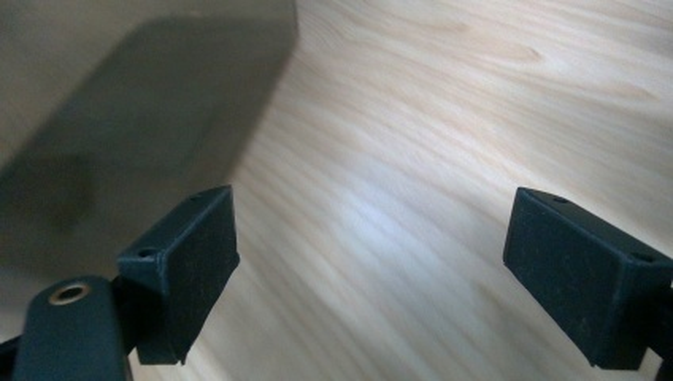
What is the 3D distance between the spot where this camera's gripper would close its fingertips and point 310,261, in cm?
3.1

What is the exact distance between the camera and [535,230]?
7.8 cm

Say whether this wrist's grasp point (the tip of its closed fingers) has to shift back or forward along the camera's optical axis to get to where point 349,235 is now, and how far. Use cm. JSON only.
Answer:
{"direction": "forward", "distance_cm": 2.0}

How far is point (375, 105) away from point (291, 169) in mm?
53

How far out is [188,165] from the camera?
162 mm

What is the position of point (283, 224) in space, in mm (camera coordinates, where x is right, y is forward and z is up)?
(-21, 138, -14)

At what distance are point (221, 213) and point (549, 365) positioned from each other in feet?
0.342

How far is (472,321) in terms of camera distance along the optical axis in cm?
11.0

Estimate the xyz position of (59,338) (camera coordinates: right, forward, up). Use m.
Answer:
(-0.041, 0.050, -0.022)

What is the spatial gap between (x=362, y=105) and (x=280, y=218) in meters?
0.070

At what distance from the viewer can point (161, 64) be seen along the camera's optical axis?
20.8cm

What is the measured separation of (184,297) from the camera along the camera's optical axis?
7.0cm

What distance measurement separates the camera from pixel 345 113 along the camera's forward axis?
168mm

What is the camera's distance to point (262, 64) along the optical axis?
7.76 inches

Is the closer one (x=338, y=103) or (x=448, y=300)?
(x=448, y=300)

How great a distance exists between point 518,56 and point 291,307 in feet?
0.539

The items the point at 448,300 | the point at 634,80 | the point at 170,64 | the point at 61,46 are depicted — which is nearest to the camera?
the point at 448,300

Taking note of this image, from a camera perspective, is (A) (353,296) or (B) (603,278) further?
(A) (353,296)

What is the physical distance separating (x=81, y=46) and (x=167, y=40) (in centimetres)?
6.3

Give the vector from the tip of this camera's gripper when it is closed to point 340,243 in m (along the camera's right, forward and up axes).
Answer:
(-0.007, 0.018, -0.014)

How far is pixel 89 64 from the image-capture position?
0.218 metres

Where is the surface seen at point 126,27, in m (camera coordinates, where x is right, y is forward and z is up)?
(-0.145, 0.237, 0.113)

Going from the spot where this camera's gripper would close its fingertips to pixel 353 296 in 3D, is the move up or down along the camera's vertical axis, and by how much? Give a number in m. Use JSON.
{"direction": "down", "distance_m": 0.030}

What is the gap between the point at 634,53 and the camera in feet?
0.550

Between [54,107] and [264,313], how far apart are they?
7.21 inches

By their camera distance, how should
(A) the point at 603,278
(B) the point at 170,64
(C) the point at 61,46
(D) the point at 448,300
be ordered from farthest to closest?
1. (C) the point at 61,46
2. (B) the point at 170,64
3. (D) the point at 448,300
4. (A) the point at 603,278
